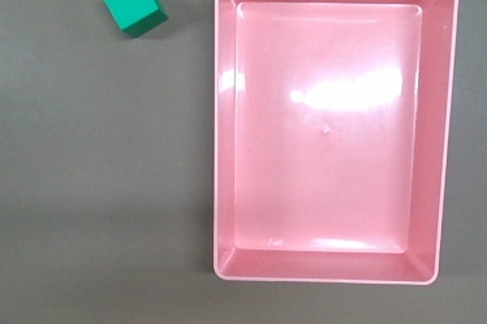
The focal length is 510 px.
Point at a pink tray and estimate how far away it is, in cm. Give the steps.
Location: (228, 138)
Edge pixels: (215, 123), (448, 127)
Span in the image = sqrt((448 - 215)**2 + (127 - 123)**2) = 233 px
Real span ~ 24.6 cm
Depth = focal length * real span / span in the image = 510 * 24.6 / 233 = 53.8 cm
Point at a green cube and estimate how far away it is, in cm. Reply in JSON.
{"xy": [134, 1], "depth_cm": 54.3}
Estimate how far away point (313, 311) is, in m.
0.649
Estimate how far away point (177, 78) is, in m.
0.601
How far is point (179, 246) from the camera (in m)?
0.639
